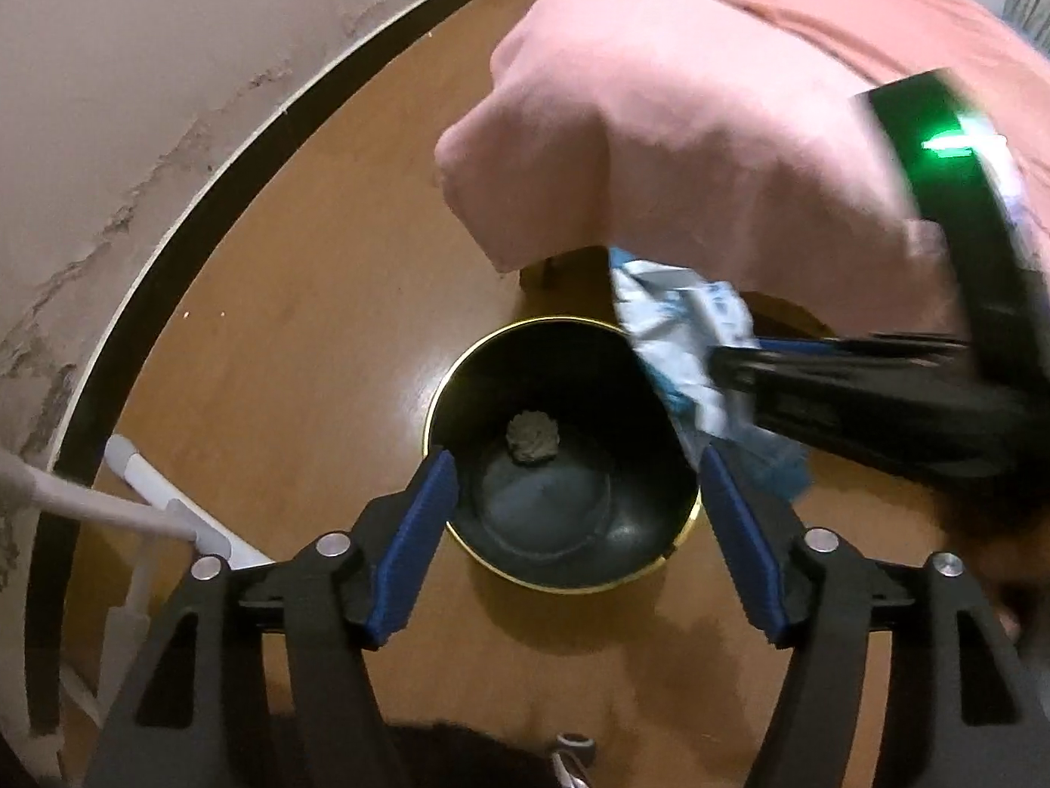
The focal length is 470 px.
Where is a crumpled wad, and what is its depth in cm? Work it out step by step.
Pixel: (531, 438)
Endpoints: (505, 437), (560, 437)
Size in the image = 560 − 505 = 55 px
Real size ≈ 6.6 cm
Distance = focal length × real size / size in the image = 470 × 6.6 / 55 = 56.4 cm
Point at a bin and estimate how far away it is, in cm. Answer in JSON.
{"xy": [570, 449], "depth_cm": 55.6}
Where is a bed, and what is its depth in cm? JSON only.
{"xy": [721, 109], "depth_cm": 30.0}
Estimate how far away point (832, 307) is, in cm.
43.0
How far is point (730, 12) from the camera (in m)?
0.46
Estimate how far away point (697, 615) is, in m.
0.53
